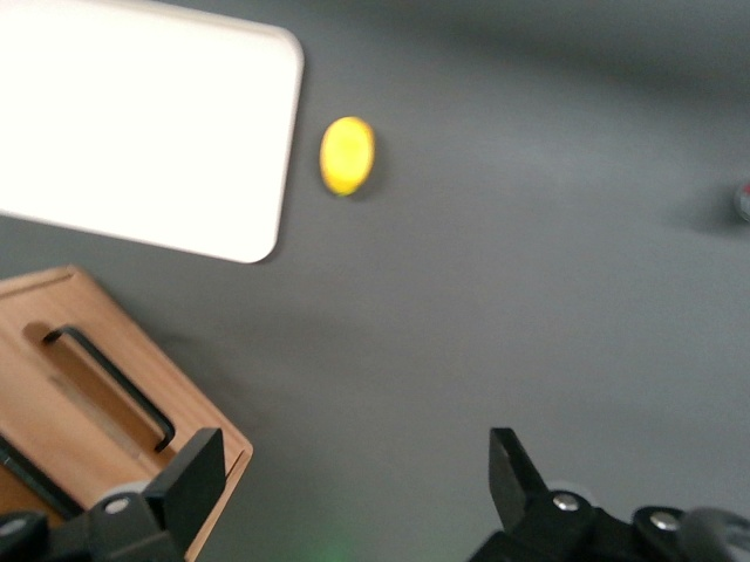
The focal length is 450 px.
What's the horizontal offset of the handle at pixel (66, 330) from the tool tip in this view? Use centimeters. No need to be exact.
32cm to the left.
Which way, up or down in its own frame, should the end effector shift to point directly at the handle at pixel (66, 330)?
Down.
